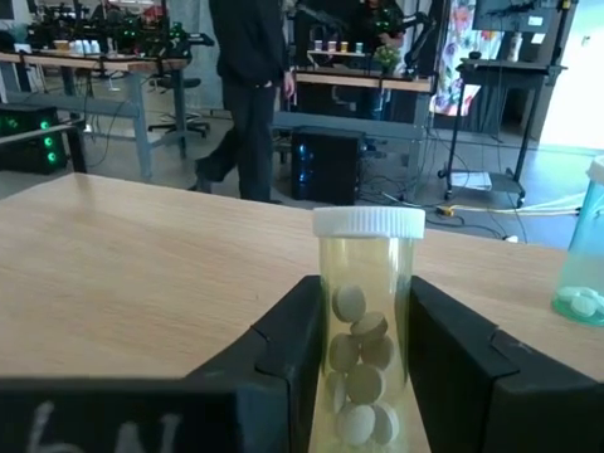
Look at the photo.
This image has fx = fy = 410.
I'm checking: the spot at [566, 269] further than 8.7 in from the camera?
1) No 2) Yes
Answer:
1) No
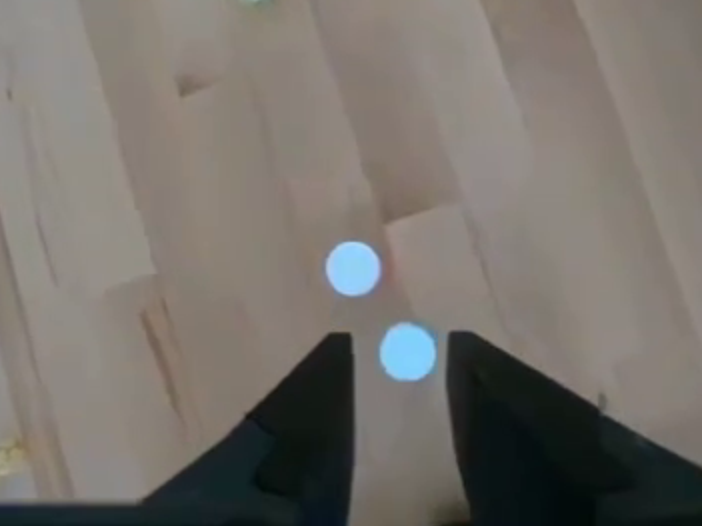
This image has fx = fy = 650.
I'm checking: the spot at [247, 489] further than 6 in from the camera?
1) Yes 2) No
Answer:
2) No
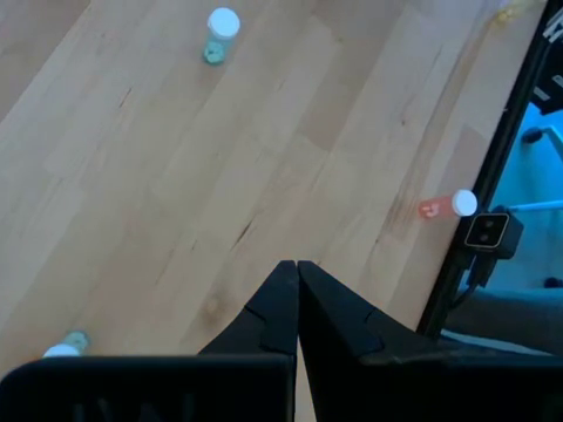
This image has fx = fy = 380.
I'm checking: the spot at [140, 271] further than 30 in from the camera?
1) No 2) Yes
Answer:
1) No
